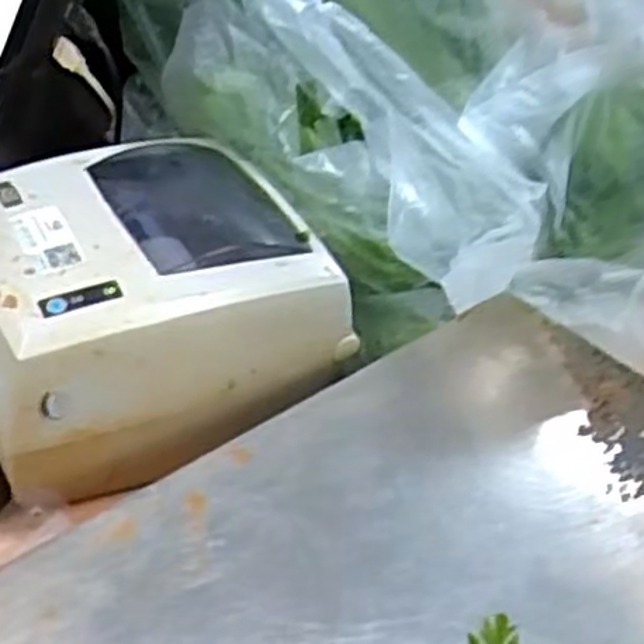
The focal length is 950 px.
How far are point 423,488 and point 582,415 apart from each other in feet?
0.409

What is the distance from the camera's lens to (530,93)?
0.689m

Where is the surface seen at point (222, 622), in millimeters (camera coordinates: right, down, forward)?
(-46, 138, 432)

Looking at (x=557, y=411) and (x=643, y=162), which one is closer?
(x=557, y=411)

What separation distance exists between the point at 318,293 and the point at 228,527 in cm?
18.7

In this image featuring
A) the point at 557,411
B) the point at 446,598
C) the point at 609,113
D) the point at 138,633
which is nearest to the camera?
the point at 138,633

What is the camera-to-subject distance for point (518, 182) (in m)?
0.695

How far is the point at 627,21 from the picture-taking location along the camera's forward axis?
2.070 ft

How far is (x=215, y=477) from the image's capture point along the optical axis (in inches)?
19.83

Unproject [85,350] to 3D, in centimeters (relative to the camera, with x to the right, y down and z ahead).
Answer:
(-13.8, 1.7, 54.7)

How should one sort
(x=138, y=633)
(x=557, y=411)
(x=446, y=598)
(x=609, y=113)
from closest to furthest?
1. (x=138, y=633)
2. (x=446, y=598)
3. (x=557, y=411)
4. (x=609, y=113)

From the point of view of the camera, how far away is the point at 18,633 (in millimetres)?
406

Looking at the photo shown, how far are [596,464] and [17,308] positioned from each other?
34.7cm

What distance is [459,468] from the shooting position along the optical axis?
1.776 ft

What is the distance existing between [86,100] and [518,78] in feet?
1.081

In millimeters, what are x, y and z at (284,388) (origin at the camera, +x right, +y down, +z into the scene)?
(-26, 46, 655)

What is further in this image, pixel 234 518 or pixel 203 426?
pixel 203 426

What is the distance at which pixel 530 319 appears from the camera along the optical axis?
662 mm

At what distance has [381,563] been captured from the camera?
478 mm

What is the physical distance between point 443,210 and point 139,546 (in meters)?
0.349

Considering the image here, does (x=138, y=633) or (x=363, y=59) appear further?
(x=363, y=59)

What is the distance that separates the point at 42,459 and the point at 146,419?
68 millimetres

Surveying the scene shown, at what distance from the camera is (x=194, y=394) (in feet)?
1.976
